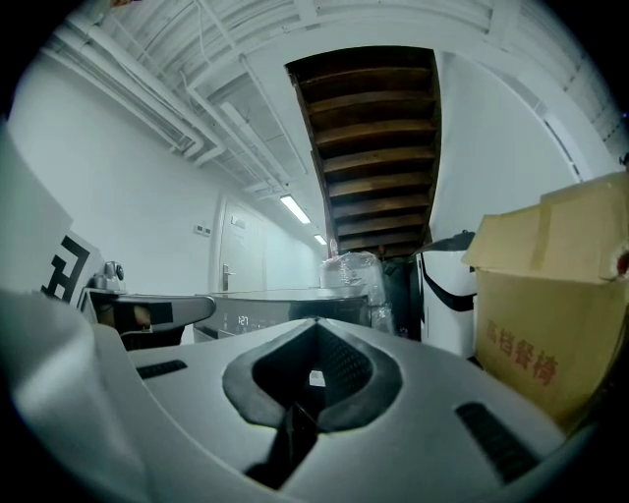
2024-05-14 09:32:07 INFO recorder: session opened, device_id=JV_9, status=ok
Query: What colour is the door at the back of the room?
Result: The door is white.
Query: i need the depth for pixel (316, 186)
Result: about 2.50m
Query: how far away is pixel (190, 237) from the camera in this shot
Result: about 1.28m
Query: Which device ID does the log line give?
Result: The device ID is JV_9.
Query: Estimate how far from the lens the machine at pixel (286, 304) is.
Result: about 0.29m
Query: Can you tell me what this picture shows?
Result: It is a fisheye view from a gripper in a white-walled room, with the underside of a wooden staircase overhead, pipes along the ceiling, a door at the back and a cardboard box on the right.
